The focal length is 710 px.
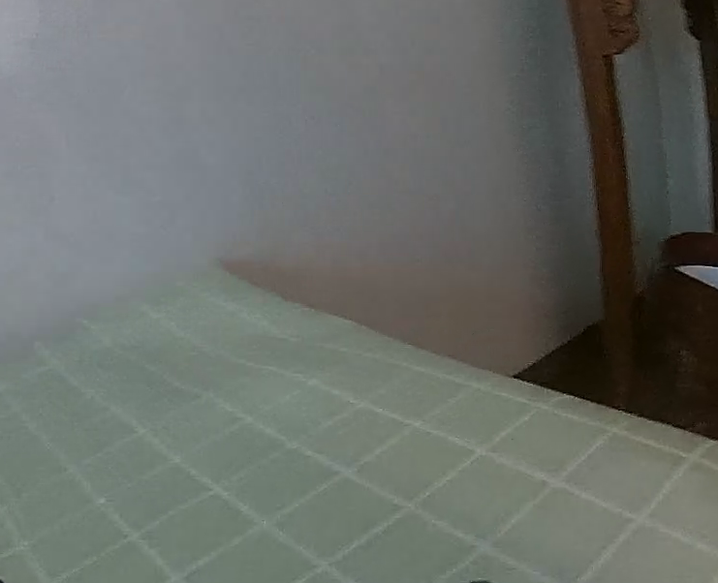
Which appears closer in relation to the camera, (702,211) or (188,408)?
(188,408)

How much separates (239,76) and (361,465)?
1.272ft

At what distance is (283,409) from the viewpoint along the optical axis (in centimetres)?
30.5

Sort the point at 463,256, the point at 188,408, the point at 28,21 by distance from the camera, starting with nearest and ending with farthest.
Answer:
the point at 188,408 < the point at 28,21 < the point at 463,256

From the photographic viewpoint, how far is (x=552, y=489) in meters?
0.220

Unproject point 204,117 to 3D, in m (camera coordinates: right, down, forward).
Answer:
(-0.113, -0.136, 0.537)

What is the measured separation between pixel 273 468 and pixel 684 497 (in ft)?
0.485

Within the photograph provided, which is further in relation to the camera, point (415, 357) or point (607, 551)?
point (415, 357)

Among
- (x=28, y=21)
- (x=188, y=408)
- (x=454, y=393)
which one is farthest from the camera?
(x=28, y=21)

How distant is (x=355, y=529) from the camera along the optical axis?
22.1cm

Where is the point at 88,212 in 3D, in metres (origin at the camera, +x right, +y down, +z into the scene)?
(-0.189, -0.061, 0.489)

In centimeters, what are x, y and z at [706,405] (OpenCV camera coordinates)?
(32.7, 9.1, 61.5)

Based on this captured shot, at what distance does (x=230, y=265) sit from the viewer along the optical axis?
0.565 meters

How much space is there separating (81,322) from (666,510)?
1.302 feet

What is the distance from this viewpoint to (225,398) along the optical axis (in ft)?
1.073

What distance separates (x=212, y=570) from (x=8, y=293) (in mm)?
326

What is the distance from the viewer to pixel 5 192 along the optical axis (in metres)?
0.449

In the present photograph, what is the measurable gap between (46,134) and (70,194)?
4.7 cm

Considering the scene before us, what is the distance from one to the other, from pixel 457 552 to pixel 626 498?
5.7 cm

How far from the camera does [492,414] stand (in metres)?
0.270

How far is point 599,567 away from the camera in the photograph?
18.4cm

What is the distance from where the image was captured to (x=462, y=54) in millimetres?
698

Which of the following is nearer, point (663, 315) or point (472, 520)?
point (472, 520)
